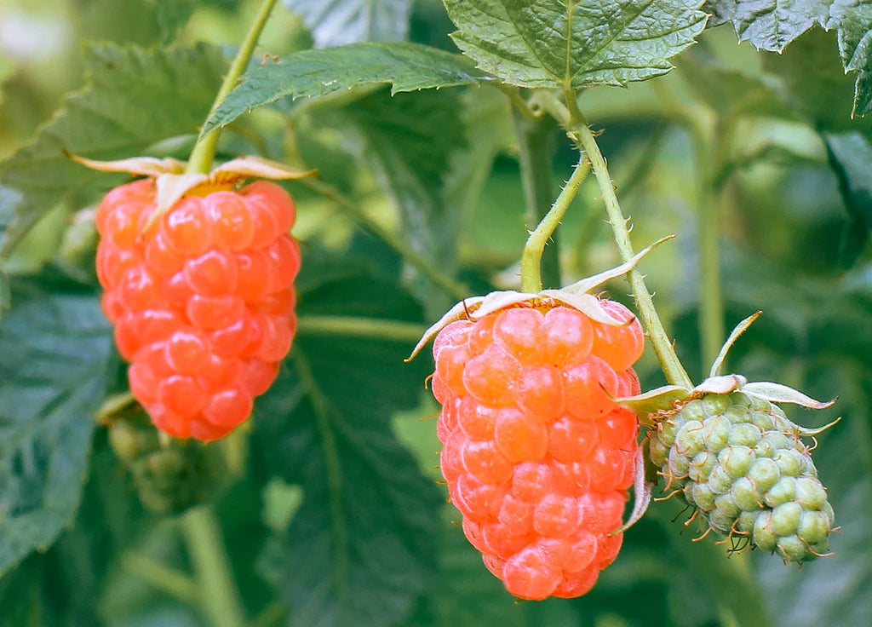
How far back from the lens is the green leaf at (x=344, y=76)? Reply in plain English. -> 15.9 centimeters from the camera.
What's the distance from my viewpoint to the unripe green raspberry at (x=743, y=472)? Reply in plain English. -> Roughly 14.2 centimeters.
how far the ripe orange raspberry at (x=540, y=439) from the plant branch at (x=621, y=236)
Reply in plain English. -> Around 2.1 centimeters, point to point.
